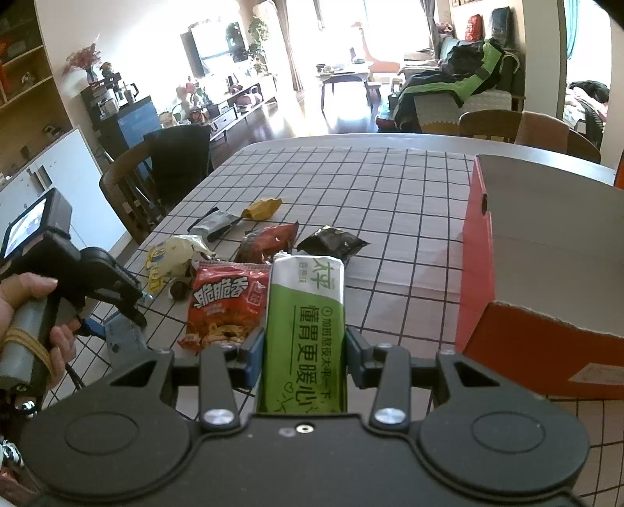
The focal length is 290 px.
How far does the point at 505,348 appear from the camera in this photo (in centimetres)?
15.3

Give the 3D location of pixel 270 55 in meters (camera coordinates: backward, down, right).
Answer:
(-3.649, -3.276, -0.553)

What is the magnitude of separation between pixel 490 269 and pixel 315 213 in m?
0.297

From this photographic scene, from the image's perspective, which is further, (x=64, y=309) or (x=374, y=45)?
(x=374, y=45)

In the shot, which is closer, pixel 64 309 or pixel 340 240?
pixel 64 309

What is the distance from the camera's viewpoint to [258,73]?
370.7cm

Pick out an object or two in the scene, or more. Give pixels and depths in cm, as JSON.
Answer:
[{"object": "open orange box", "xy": [546, 273], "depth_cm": 25.5}]

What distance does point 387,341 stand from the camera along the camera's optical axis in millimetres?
259

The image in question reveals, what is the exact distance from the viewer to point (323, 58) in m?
3.660

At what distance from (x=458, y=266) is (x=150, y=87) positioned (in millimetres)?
3074

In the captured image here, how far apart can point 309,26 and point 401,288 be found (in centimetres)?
485.8

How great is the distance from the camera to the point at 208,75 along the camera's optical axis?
112.83 inches

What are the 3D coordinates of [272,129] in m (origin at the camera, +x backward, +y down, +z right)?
(-3.119, -1.591, -0.391)

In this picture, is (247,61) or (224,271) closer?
(224,271)

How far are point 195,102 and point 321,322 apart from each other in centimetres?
341.4

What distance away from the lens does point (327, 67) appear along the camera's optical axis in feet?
9.836

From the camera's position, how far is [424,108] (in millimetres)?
1588

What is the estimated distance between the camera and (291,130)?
2978mm
